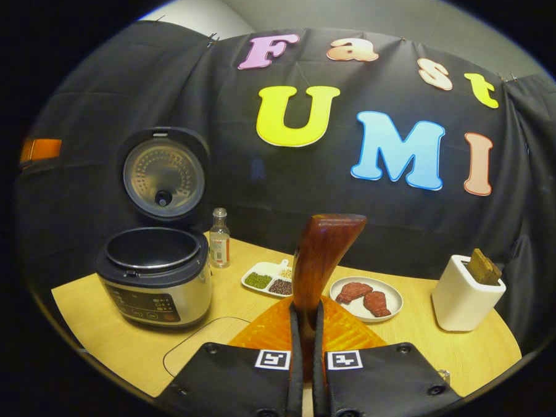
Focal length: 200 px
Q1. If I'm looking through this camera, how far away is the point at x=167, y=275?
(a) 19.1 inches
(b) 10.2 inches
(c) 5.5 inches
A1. (b)

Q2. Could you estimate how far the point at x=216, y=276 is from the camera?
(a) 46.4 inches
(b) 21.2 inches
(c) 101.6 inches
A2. (b)

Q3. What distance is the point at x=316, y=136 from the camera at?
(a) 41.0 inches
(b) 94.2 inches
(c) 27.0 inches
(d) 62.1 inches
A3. (c)

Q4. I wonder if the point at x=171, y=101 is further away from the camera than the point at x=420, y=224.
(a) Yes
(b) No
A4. (a)

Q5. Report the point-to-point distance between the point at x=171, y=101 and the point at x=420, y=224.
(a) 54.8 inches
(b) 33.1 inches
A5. (a)

